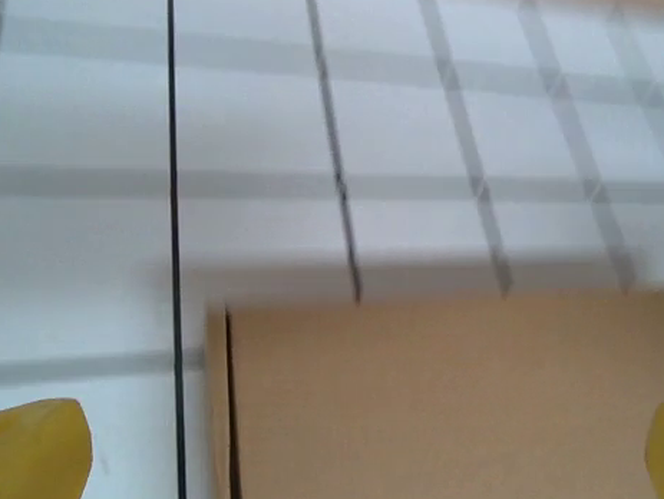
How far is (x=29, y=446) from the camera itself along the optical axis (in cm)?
8.2

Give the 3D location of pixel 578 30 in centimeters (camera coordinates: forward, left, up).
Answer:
(49.4, -22.4, 19.9)

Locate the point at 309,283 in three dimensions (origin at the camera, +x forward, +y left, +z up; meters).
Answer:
(0.323, 0.013, -0.019)

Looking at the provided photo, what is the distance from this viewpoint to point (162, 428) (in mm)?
273

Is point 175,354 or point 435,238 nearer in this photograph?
point 175,354

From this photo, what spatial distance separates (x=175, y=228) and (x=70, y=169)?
0.213 ft

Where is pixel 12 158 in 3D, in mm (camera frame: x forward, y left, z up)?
(307, 171, 49)

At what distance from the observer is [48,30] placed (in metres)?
0.346

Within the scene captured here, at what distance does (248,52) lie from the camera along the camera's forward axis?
38.0 cm

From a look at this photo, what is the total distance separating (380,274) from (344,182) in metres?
0.064

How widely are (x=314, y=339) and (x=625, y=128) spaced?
1.138 ft

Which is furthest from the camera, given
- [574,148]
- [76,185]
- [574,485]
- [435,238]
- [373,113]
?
[574,148]

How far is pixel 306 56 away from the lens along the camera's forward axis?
0.392m

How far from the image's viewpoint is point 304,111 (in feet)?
1.221

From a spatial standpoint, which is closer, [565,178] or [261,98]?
[261,98]

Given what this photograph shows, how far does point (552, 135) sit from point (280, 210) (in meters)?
0.230

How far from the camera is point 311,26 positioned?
40.6 centimetres

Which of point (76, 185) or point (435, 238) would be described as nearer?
point (76, 185)

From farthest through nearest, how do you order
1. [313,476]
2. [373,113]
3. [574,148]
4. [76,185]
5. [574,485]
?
[574,148] > [373,113] > [76,185] > [574,485] > [313,476]

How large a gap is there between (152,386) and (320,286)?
10.2 cm

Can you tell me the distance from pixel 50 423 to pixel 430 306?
22.0 centimetres

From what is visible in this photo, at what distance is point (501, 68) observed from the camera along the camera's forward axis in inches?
17.47

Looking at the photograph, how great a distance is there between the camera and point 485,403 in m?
0.270
